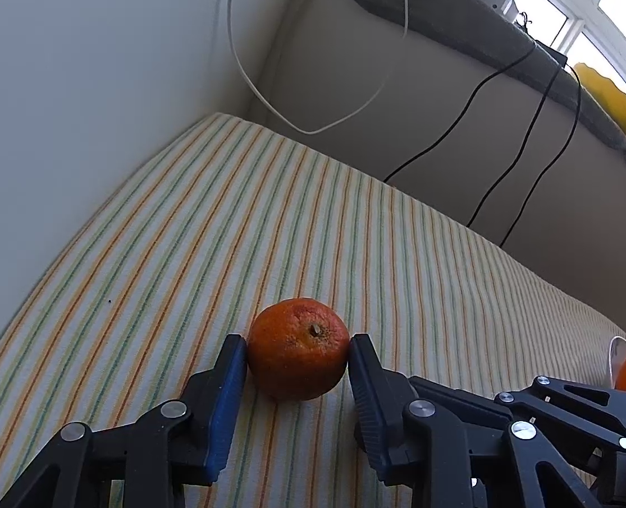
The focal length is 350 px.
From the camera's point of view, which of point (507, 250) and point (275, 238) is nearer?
point (275, 238)

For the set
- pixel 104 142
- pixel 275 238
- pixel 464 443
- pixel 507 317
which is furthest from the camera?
pixel 507 317

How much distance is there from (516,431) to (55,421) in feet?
0.450

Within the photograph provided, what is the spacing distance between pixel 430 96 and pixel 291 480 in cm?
37.4

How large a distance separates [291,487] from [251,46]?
0.316 m

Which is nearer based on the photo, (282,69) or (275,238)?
(275,238)

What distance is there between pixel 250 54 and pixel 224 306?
246 millimetres

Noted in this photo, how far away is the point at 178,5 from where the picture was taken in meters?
0.118

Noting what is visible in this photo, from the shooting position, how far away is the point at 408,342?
17.0 cm

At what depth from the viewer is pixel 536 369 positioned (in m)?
0.201

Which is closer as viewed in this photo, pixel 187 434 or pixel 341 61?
pixel 187 434

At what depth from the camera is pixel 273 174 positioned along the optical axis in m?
0.215

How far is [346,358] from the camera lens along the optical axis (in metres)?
0.117

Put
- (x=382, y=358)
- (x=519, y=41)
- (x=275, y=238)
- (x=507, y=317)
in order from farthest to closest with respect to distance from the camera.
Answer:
(x=519, y=41), (x=507, y=317), (x=275, y=238), (x=382, y=358)

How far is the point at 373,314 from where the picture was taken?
173mm

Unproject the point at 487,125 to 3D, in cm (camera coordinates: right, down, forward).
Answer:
(20.3, -14.8, 34.3)

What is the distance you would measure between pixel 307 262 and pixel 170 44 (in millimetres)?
132

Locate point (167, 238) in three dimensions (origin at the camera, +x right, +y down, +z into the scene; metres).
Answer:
(-0.067, -0.007, 0.149)

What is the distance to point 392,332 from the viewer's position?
17.0 centimetres

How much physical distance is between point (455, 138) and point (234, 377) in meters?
0.367

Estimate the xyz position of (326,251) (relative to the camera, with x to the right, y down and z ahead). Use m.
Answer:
(0.007, -0.001, 0.189)

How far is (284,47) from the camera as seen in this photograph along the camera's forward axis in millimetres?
341

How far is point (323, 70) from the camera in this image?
13.67 inches
